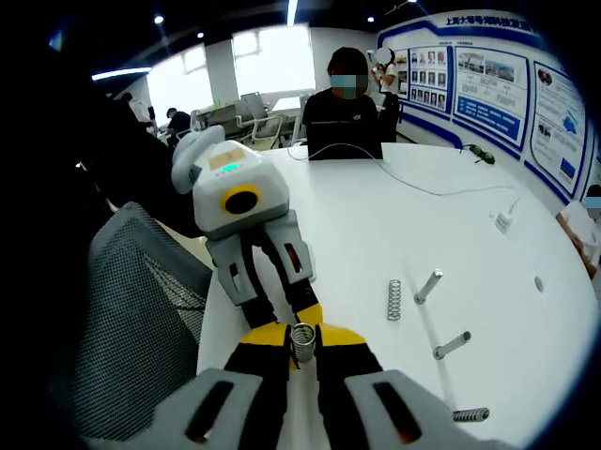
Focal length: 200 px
**Question:** I need to know: is pixel (154, 344) over 4 in from the camera? Write 1 for yes and 0 for no.
**Answer:** 1

**Question:** Please identify which of pixel (420, 303) and pixel (327, 270) is nearest the camera.
**Answer:** It looks like pixel (420, 303) is nearer.

**Question:** Depth to pixel (367, 186), please.
**Answer:** Close to 16.6 in.

**Question:** How far from the camera would you say pixel (321, 291) is?
**Answer:** 9.5 in.

